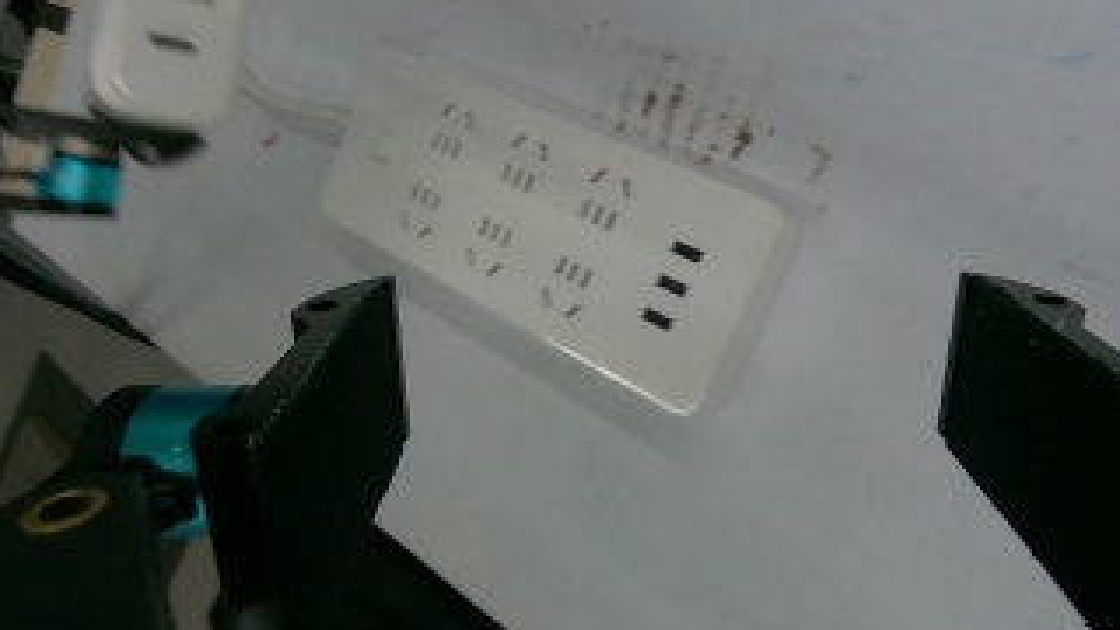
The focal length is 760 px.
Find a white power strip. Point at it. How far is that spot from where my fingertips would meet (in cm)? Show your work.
Where the fingertips would meet: pixel (653, 320), depth ≈ 11.2 cm
White power strip: pixel (617, 253), depth ≈ 29.8 cm
Ahead = object depth − fingertip depth = 29.8 − 11.2 = 18.6 cm
Right of the fingertips ≈ 0.1 cm
Down from the fingertips ≈ -1.5 cm
Total distance = √(ahead² + right² + down²) = √(18.6² + 0.1² + (-1.5)²) = 18.7 cm
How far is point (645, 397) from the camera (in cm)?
28.9
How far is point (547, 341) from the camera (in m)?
0.310
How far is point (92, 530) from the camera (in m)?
0.059
